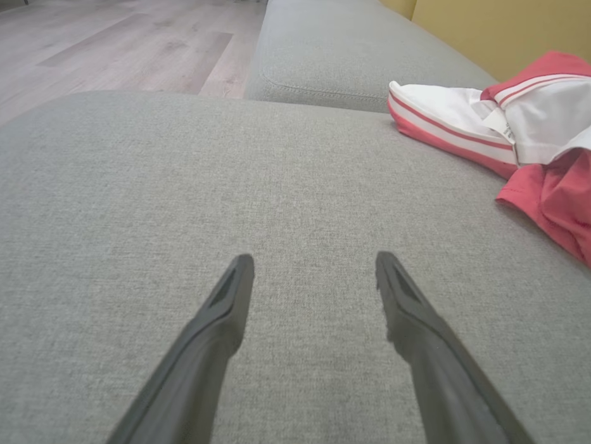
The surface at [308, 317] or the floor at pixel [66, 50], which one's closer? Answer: The surface at [308, 317].
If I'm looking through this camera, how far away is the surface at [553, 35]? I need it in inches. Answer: Approximately 23.1 in.
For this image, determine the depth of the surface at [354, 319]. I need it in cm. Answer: Approximately 15.3 cm.
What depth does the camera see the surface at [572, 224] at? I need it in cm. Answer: Approximately 18.7 cm.
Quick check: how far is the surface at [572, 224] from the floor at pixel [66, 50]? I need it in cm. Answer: Approximately 203.5 cm.
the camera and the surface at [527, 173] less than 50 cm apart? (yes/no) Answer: Yes.
